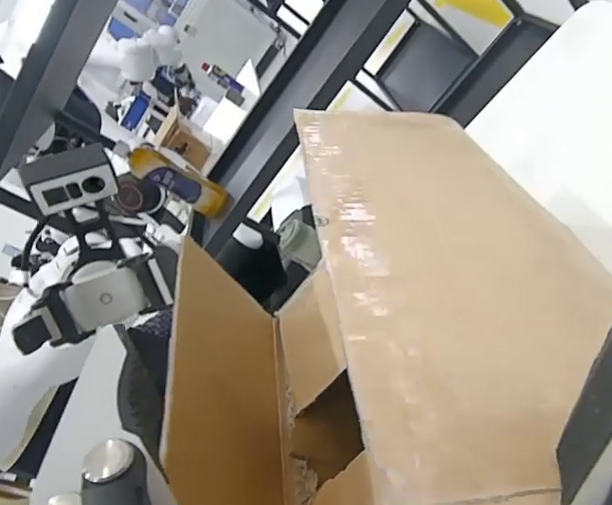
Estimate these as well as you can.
[request] Is the spot at pixel (526,70) at a shallower depth than the spot at pixel (320,472)?
[reply] no
[request] Depth estimate for the spot at pixel (123,455), please. I need it in cm.
[reply] ~8.2 centimetres
[request] Guess how far the spot at pixel (90,4) is from the lens. I need it in cm.
[reply] ~72.4 centimetres
[request] How far is the spot at pixel (601,210) from where the picture was taken? I need it in cm.
[reply] ~38.4 centimetres
